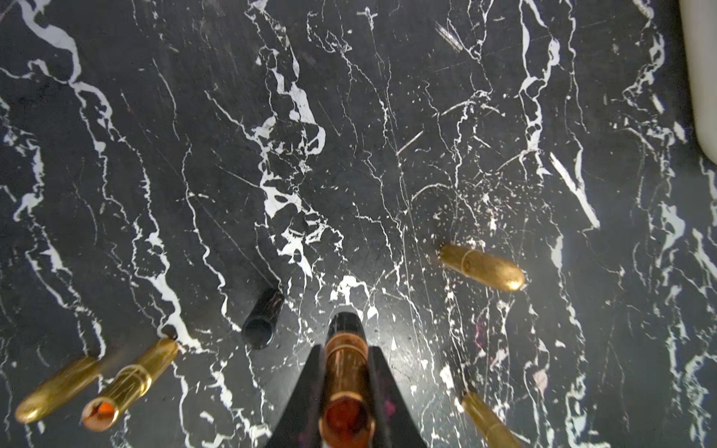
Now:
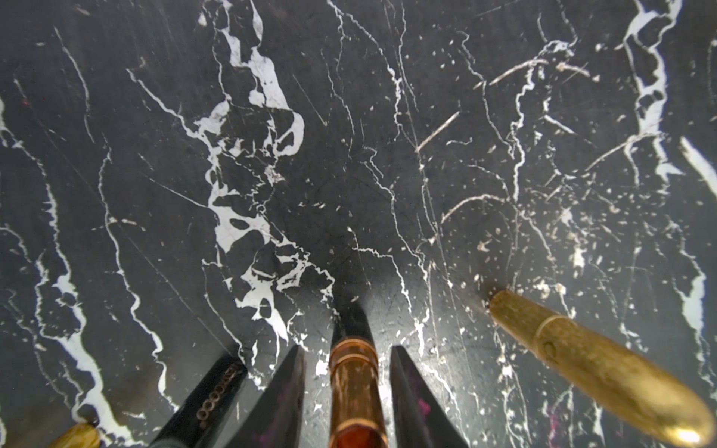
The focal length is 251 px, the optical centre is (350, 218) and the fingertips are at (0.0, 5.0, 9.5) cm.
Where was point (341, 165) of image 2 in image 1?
[349, 162]
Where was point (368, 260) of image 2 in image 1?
[365, 224]
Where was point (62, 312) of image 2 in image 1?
[152, 259]
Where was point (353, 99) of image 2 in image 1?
[357, 120]
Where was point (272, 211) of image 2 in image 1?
[303, 190]
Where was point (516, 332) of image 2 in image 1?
[455, 265]
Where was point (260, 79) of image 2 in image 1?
[296, 103]
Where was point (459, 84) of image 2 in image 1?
[423, 113]
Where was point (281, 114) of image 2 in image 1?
[310, 127]
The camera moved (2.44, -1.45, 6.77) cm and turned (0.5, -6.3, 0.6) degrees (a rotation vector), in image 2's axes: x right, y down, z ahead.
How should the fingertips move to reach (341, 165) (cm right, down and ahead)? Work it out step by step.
Match in image 1: (349, 162)
Lens distortion: small
With the camera's turn undone = (349, 162) rotated by (-0.5, 6.3, -0.6) degrees = (376, 164)
Disparity in x = 376 - 341 = 35 px
Pixels from centre = 376 - 350 = 26 px
Depth = (focal length * move right - pixels from centre * move ahead) / disparity = (251 * 2.44 - 26 * 6.77) / 35 = (612.44 - 176.02) / 35 = 436.42 / 35 = 12.5 cm
Right of the camera = (x - centre x) * depth / focal length = (341 - 350) * 12.5 / 251 = -0.4 cm
Down from the camera = (y - centre y) * depth / focal length = (165 - 218) * 12.5 / 251 = -2.6 cm
From the fingertips = (right, down, depth) - fingertips = (-0.4, -2.6, 12.5) - (0.0, 5.0, 9.5) = (-0.4, -7.6, 3.0) cm
Between the fingers? no
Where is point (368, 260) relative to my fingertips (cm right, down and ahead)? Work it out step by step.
Match in image 1: (365, 224)
Lens distortion: small
With the camera's turn undone = (365, 224) rotated by (-0.5, 6.3, -0.6) degrees = (393, 226)
Disparity in y = 226 - 260 = -34 px
Pixels from centre = 226 - 218 = 8 px
Depth = (focal length * move down - pixels from centre * move ahead) / disparity = (251 * (-1.45) - 8 * 6.77) / (-34) = (-363.95 - 54.16) / (-34) = -418.11 / (-34) = 12.3 cm
Right of the camera ~ 0.9 cm
Down from the camera ~ 1.9 cm
From the fingertips = (right, down, depth) - fingertips = (0.9, 1.9, 12.3) - (0.0, 5.0, 9.5) = (0.9, -3.1, 2.8) cm
Between the fingers? no
